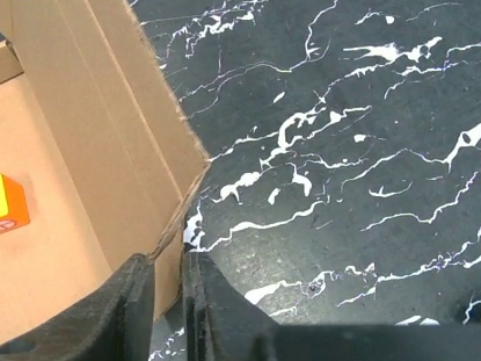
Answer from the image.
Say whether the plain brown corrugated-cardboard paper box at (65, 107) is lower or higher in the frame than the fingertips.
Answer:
Higher
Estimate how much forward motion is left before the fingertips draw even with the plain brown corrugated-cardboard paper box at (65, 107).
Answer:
12.3 cm
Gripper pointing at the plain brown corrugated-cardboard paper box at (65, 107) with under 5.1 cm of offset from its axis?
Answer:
Nope
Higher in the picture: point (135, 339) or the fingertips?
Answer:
The fingertips
